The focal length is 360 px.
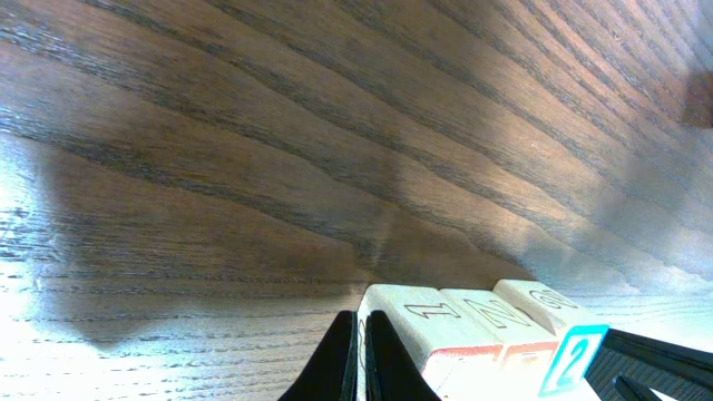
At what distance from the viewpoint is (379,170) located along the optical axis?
9.8 centimetres

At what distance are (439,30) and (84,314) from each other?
10.5cm

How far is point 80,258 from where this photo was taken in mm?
71

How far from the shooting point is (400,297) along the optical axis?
10.7cm

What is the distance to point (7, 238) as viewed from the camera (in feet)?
0.211

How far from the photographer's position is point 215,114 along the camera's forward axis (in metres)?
0.074

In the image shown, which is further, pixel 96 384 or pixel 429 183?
pixel 429 183

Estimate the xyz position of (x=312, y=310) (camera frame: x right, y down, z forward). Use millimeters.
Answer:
(-13, 31, 103)

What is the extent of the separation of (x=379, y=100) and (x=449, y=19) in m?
0.028

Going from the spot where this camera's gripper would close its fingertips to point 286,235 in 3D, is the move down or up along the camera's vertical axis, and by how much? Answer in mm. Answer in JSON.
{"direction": "up", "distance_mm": 25}

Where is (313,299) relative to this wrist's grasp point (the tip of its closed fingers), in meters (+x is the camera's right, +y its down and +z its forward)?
(-0.012, -0.006, 0.007)

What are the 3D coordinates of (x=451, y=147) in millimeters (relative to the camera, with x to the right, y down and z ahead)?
(27, -16, 107)

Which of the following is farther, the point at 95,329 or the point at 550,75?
the point at 550,75

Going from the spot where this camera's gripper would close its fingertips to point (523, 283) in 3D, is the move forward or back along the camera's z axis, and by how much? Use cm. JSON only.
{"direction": "forward", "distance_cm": 5.1}

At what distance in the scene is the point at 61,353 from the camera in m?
0.075

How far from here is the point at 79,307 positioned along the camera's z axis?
2.91 inches

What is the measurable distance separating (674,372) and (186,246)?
0.155 meters

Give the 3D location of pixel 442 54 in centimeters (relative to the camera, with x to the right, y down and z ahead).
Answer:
(2.2, -3.9, 9.5)

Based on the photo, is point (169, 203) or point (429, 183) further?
point (429, 183)

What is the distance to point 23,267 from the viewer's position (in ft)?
0.220

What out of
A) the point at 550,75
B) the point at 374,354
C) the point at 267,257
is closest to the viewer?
the point at 374,354

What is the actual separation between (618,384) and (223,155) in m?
0.157

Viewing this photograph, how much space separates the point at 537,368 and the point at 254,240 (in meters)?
0.096

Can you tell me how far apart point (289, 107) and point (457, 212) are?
65 mm

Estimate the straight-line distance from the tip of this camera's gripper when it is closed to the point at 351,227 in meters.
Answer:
0.027

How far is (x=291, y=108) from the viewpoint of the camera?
0.081 meters

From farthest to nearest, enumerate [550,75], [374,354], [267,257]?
[550,75], [267,257], [374,354]
